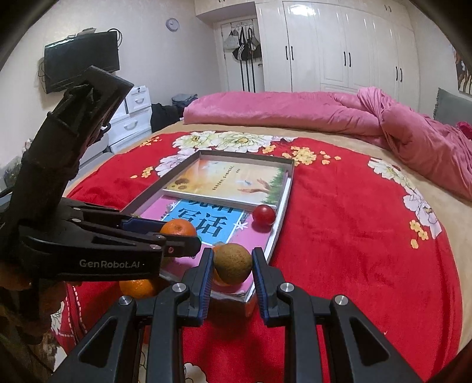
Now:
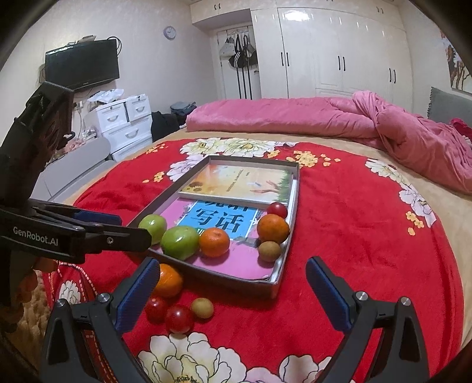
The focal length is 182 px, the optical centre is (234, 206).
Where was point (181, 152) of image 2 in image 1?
[174, 145]
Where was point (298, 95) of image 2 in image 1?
[302, 89]
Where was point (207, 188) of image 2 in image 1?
[193, 185]
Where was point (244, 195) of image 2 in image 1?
[230, 194]
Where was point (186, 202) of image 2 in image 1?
[170, 200]
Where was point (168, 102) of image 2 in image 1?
[170, 94]
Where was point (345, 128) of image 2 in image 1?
[348, 124]
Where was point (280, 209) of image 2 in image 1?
[268, 212]
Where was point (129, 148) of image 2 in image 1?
[128, 140]
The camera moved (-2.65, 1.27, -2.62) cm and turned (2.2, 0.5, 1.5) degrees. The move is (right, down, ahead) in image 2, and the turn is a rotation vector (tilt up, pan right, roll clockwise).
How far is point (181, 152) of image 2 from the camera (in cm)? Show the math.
Match in image 1: (174, 145)
Lens distortion: too large to triangulate
Depth by eye ≈ 54.4 cm
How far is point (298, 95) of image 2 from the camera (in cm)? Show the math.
Match in image 1: (302, 89)
Lens distortion: too large to triangulate
Depth by eye ≈ 209.7 cm
